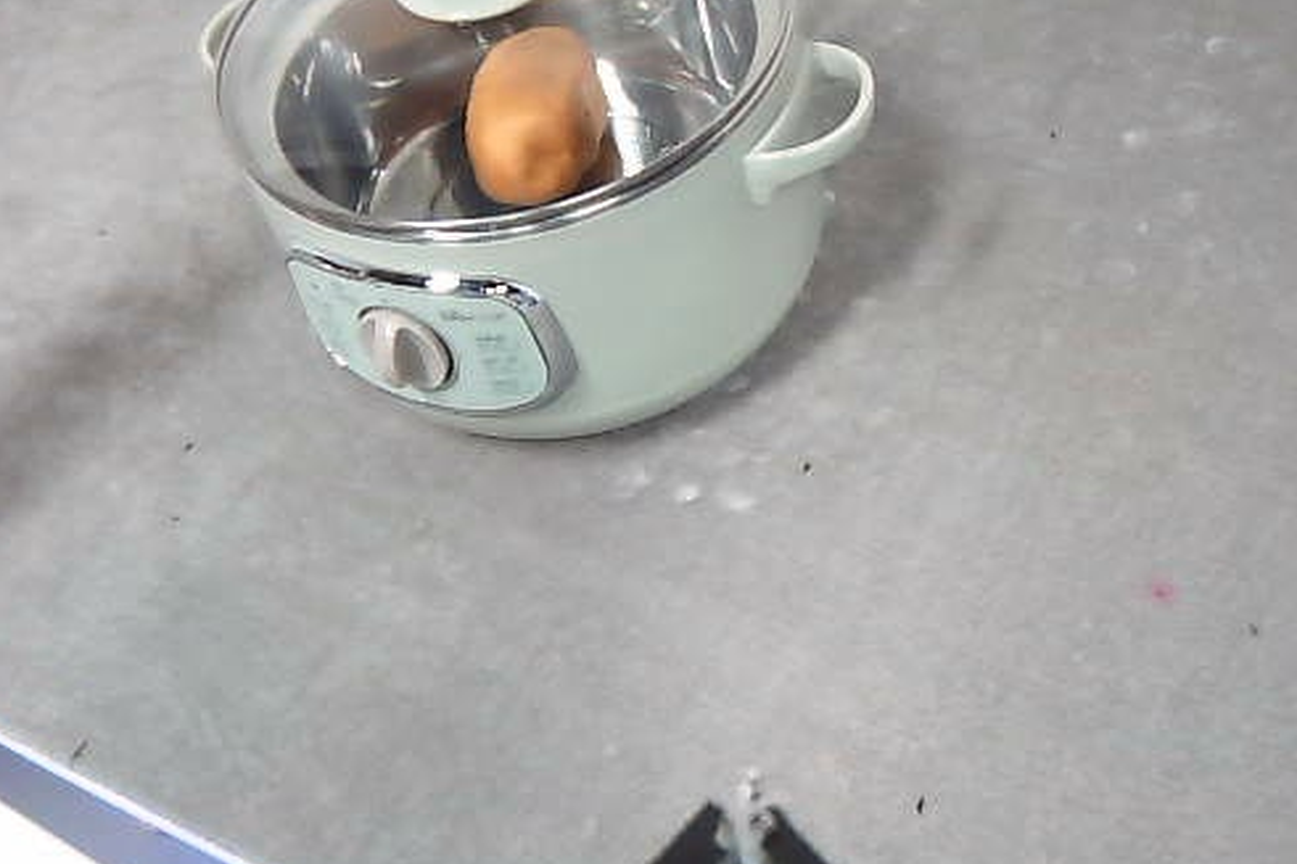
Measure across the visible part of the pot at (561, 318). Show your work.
Real size ≈ 23.1 cm
Opposite edges: (260, 203), (828, 203)
Size in pixels = 828 - 260 = 568 px
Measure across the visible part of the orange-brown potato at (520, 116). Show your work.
Real size ≈ 6.4 cm
Opposite edges: (466, 116), (606, 116)
Size in pixels = 606 - 466 = 140 px
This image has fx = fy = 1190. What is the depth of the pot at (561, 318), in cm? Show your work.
Depth = focal length · real size / size in pixels = 1190 · 23.1 / 568 = 48.4 cm
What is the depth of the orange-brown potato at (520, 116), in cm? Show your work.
Depth = focal length · real size / size in pixels = 1190 · 6.4 / 140 = 54.4 cm
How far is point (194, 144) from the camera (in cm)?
68.5
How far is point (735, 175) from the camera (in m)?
0.458
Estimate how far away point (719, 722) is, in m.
0.470
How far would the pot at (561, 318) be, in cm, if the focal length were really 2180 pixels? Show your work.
Depth = focal length · real size / size in pixels = 2180 · 23.1 / 568 = 88.7 cm
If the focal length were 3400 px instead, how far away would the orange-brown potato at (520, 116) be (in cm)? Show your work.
Depth = focal length · real size / size in pixels = 3400 · 6.4 / 140 = 155.4 cm
